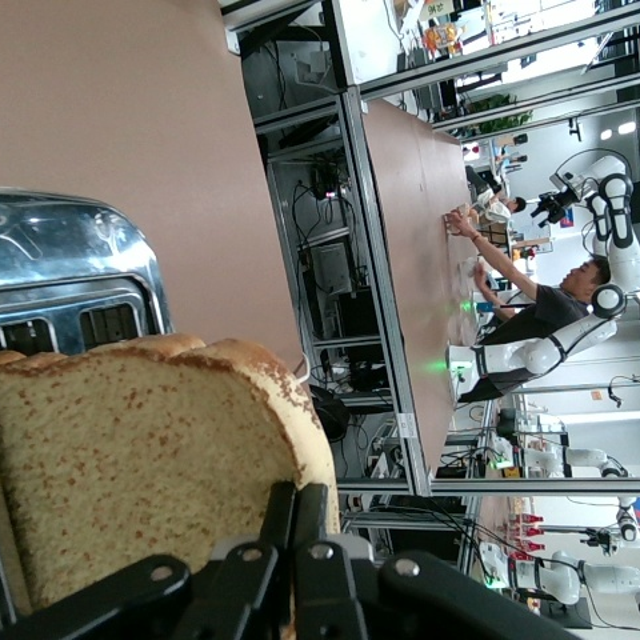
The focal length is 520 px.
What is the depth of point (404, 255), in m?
1.597
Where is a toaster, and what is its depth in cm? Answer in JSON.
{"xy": [23, 254], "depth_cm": 21.4}
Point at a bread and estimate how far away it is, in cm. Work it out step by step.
Pixel: (130, 447)
Edge pixels: (135, 339), (188, 563)
Size in pixels = √((188 - 135)² + (563 - 339)²) = 230 px
Actual size ≈ 7.7 cm
Depth = focal length · actual size / size in pixels = 520 · 7.7 / 230 = 17.4 cm
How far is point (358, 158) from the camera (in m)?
1.370
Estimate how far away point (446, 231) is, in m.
2.333
